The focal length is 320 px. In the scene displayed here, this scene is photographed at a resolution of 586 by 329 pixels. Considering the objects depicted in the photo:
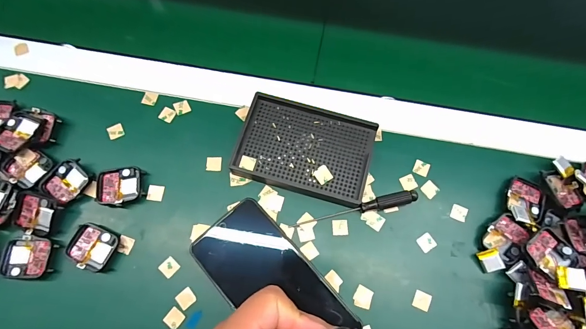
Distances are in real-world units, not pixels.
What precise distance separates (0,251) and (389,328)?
1.216ft

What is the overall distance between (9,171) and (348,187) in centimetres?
34.1

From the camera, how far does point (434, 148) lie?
34.4 cm

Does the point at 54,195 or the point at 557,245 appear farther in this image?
the point at 54,195

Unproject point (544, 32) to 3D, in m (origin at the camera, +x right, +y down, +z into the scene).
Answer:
(0.833, -0.436, 1.025)

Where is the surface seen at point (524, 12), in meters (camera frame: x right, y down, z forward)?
(0.761, -0.498, 1.021)

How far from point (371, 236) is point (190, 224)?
0.599 feet

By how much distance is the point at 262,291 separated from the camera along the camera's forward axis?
0.706 ft

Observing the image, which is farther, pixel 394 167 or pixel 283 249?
pixel 394 167

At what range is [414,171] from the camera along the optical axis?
0.338 m

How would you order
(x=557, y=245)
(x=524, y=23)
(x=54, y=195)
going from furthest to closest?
(x=524, y=23) → (x=54, y=195) → (x=557, y=245)

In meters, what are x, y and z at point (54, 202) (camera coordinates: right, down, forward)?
(-0.231, 0.037, 0.320)

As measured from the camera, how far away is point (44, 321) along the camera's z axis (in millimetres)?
298

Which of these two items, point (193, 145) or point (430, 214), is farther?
point (193, 145)

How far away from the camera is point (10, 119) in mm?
346

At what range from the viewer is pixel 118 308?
11.88 inches

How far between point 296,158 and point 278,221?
0.067 m

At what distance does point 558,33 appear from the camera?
3.274 feet

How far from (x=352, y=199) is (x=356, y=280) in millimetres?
78

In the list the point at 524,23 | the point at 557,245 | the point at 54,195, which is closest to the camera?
the point at 557,245

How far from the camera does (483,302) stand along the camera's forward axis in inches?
11.64

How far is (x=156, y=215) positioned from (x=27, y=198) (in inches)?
4.81

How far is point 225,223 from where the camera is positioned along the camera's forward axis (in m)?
0.312
